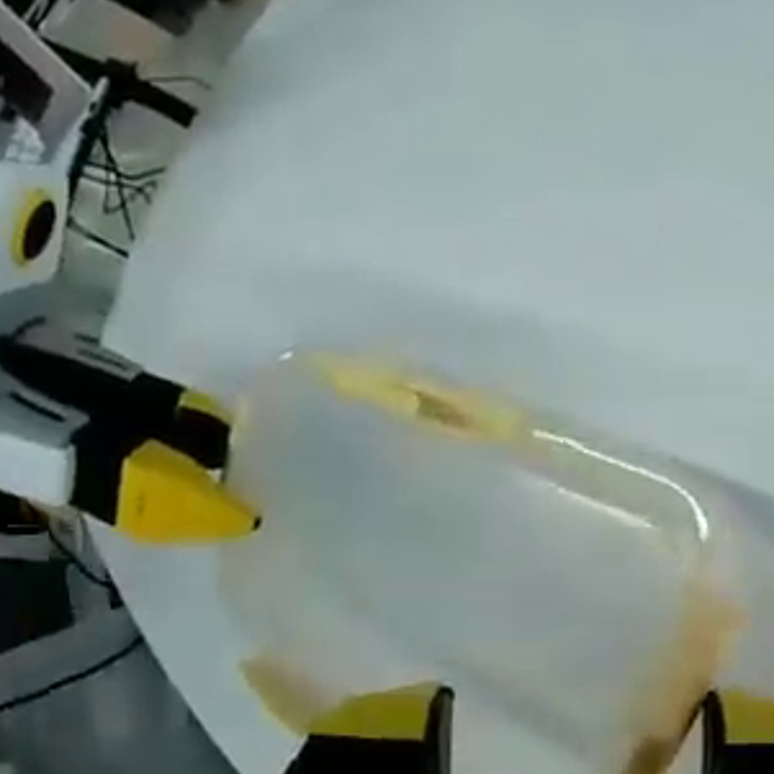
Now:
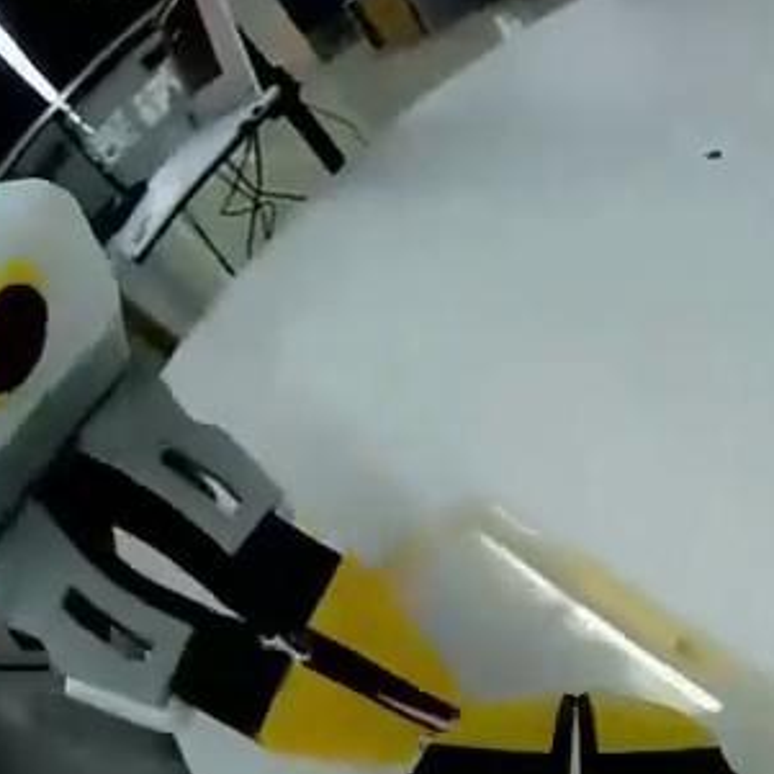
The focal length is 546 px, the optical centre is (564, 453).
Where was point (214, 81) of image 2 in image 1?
[49, 102]
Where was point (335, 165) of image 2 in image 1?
[187, 118]
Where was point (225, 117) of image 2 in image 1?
[70, 126]
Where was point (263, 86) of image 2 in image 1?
[92, 83]
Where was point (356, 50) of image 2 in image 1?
[206, 12]
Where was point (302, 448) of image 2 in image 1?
[206, 376]
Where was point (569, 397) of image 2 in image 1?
[405, 224]
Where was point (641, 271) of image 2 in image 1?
[454, 87]
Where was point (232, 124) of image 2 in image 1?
[76, 129]
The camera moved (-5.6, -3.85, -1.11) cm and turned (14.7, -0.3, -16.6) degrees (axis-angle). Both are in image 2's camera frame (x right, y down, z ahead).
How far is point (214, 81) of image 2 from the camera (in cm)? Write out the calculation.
In image 1: (49, 102)
Lens distortion: too large to triangulate
Depth ≈ 49.7 cm
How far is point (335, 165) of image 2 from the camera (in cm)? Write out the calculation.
In image 1: (187, 118)
Lens distortion: too large to triangulate
Depth ≈ 74.4 cm
